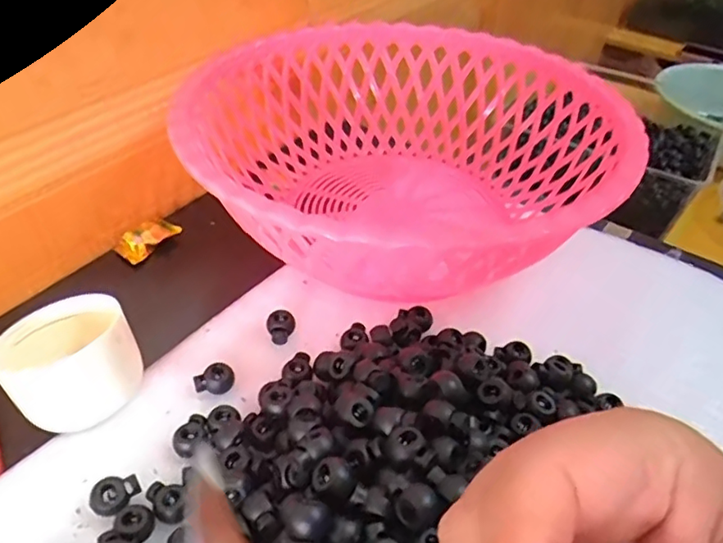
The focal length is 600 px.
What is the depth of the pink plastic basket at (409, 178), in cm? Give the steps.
Endpoints: (170, 144), (648, 144)
Real span ≈ 35.5 cm
Span in the image = 648 - 170 = 478 px
Depth = focal length × real span / span in the image = 600 × 35.5 / 478 = 44.6 cm
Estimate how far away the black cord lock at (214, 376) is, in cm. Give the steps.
Endpoints: (193, 378), (234, 378)
Real span ≈ 2.4 cm
Span in the image = 234 - 193 = 41 px
Depth = focal length × real span / span in the image = 600 × 2.4 / 41 = 35.1 cm
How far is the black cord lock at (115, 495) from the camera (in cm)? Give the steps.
Endpoints: (90, 508), (135, 475)
Real span ≈ 2.7 cm
Span in the image = √((135 - 90)² + (508 - 475)²) = 56 px
Depth = focal length × real span / span in the image = 600 × 2.7 / 56 = 28.9 cm
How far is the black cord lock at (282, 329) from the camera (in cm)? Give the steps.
Endpoints: (280, 309), (281, 345)
Real span ≈ 2.3 cm
Span in the image = √((281 - 280)² + (345 - 309)²) = 36 px
Depth = focal length × real span / span in the image = 600 × 2.3 / 36 = 38.3 cm
